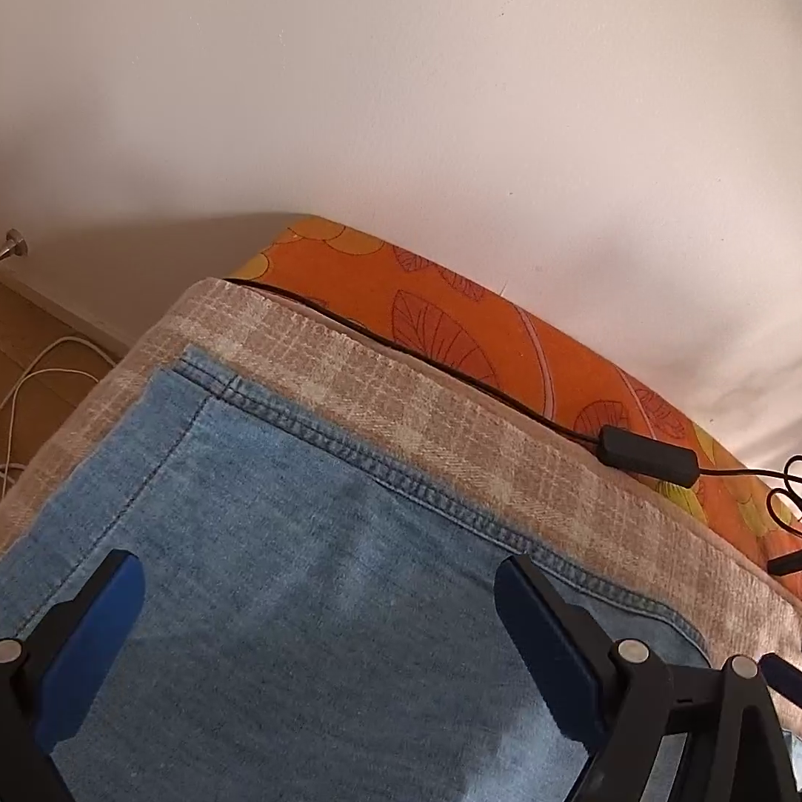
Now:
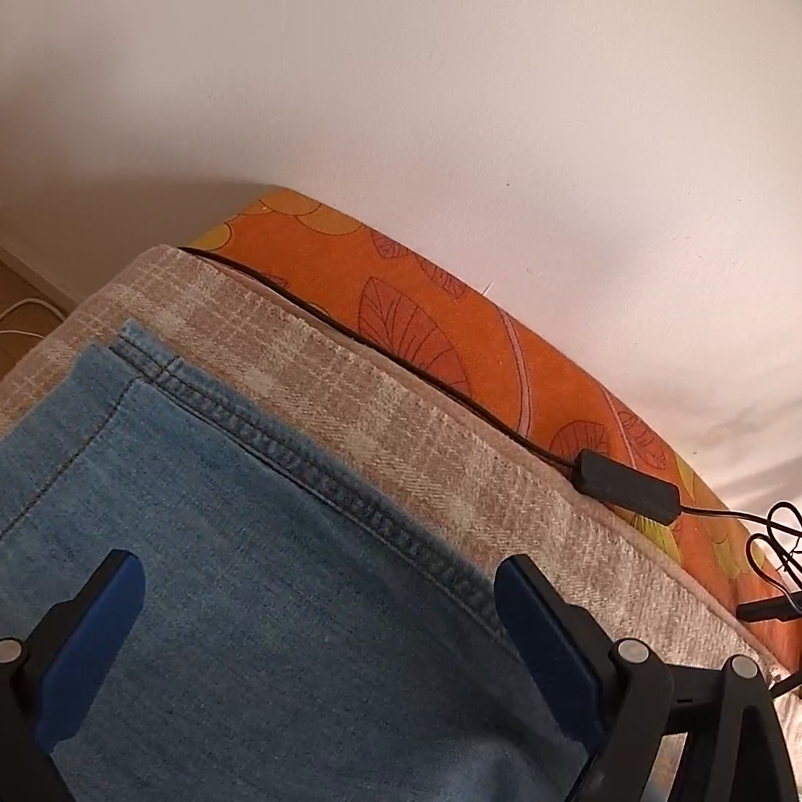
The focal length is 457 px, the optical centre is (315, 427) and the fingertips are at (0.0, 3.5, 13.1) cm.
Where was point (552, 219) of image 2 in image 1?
[553, 221]
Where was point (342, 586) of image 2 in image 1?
[399, 556]
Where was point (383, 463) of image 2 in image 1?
[429, 452]
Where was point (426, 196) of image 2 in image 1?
[435, 210]
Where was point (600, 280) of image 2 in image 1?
[603, 271]
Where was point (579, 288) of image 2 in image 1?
[585, 280]
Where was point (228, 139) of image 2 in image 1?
[251, 174]
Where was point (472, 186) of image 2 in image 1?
[478, 199]
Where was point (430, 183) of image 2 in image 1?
[440, 199]
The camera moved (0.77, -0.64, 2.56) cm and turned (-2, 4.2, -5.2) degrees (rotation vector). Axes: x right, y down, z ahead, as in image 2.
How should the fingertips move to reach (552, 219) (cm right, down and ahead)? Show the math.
Match in image 1: (553, 221)
Lens distortion: too large to triangulate
Depth ~ 19.2 cm
Right of the camera ~ 12.0 cm
Down from the camera ~ -10.6 cm
Offset = (right, down, depth) - fingertips = (12.0, -10.6, 19.2) - (0.0, 3.5, 13.1) = (12.0, -14.1, 6.1) cm
Between the fingers? no
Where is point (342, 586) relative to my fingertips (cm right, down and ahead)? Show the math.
Match in image 1: (399, 556)
Lens distortion: small
With the camera's turn undone = (399, 556) rotated by (2, -4.2, 5.2) degrees = (353, 543)
Parallax in y = 543 - 586 = -43 px
Pixels from centre = 543 - 427 = 116 px
Depth = (focal length * move down - pixels from centre * move ahead) / parallax = (457 * (-0.64) - 116 * 2.56) / (-43) = (-292.48 - 296.96) / (-43) = -589.44 / (-43) = 13.7 cm
Right of the camera ~ 0.8 cm
Down from the camera ~ 5.0 cm
Offset = (right, down, depth) - fingertips = (0.8, 5.0, 13.7) - (0.0, 3.5, 13.1) = (0.8, 1.5, 0.6) cm
Between the fingers? maybe
